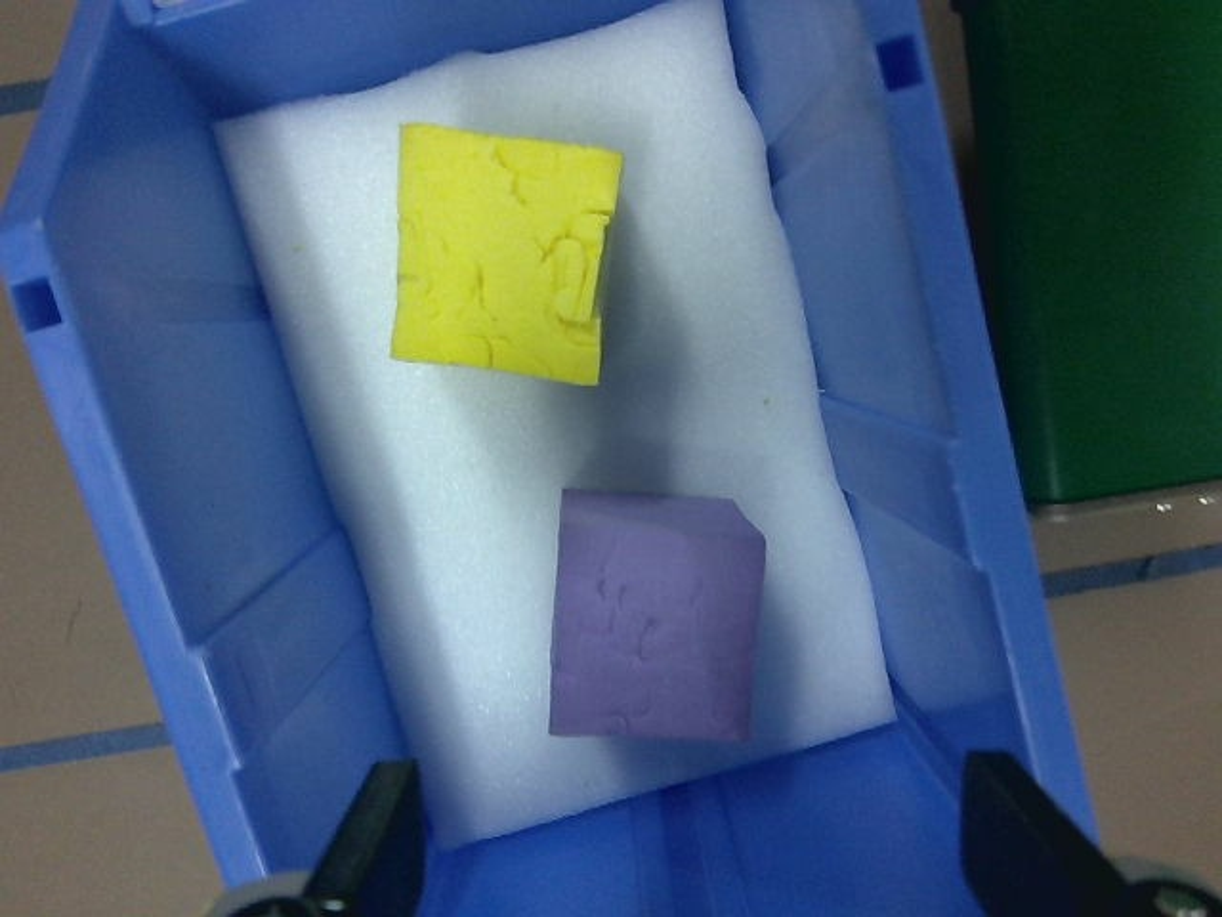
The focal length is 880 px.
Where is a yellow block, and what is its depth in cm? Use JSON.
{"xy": [499, 253], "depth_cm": 23.2}
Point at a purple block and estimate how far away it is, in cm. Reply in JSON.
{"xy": [650, 616], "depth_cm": 23.8}
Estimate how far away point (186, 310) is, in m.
0.244
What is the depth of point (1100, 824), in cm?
36.1
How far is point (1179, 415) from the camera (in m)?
0.265
